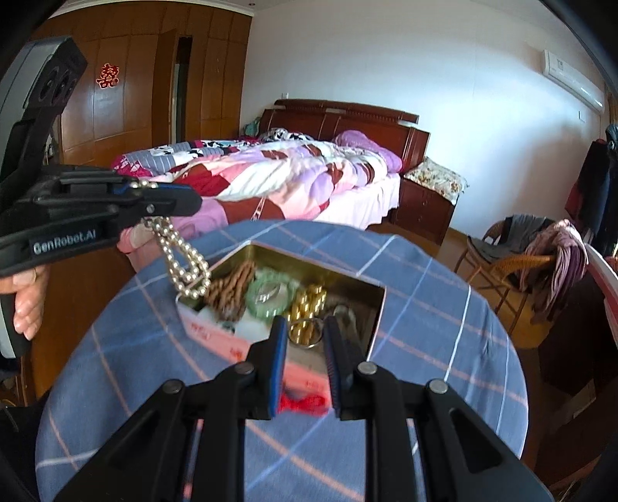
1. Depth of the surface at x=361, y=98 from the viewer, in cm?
Approx. 199cm.
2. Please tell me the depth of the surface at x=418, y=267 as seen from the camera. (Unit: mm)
Approx. 382mm.
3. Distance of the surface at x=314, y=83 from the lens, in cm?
Approx. 221cm.
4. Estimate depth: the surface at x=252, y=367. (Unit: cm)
Approx. 8cm.
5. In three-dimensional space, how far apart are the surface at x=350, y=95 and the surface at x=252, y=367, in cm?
Approx. 275cm.
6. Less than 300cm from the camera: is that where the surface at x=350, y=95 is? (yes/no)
Yes.
